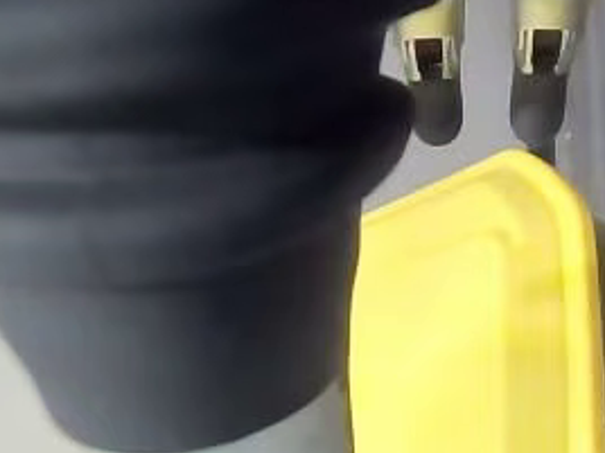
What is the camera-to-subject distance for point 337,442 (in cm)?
6.2

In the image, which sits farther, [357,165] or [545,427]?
[545,427]

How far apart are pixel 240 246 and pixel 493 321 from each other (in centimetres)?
32.8

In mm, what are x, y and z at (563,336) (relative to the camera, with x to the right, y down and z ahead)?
(131, 56, 329)

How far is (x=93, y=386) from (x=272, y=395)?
1.3cm

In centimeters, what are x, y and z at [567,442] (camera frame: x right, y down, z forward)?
(12.6, 10.4, 30.8)

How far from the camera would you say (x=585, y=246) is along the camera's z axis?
0.34 m

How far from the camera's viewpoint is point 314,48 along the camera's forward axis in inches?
1.97

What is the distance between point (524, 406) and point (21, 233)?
31.7 centimetres

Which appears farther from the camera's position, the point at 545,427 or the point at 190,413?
the point at 545,427

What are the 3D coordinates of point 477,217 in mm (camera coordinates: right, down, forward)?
(103, -6, 396)

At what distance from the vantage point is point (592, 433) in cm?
30.4

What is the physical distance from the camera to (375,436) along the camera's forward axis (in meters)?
0.40

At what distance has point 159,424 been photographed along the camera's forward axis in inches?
2.13

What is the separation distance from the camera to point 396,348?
0.41m

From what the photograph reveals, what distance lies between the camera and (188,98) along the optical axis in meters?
0.05

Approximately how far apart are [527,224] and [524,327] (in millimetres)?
62

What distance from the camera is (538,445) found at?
315mm
